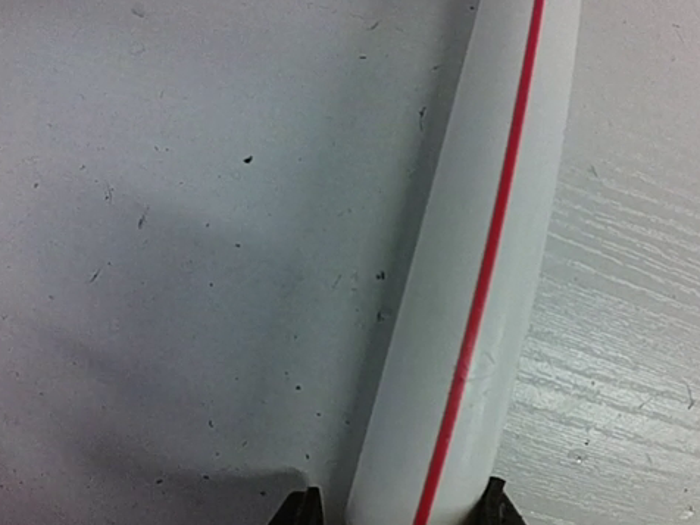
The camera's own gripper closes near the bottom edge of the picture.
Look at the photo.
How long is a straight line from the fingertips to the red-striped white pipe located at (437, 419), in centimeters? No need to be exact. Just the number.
2

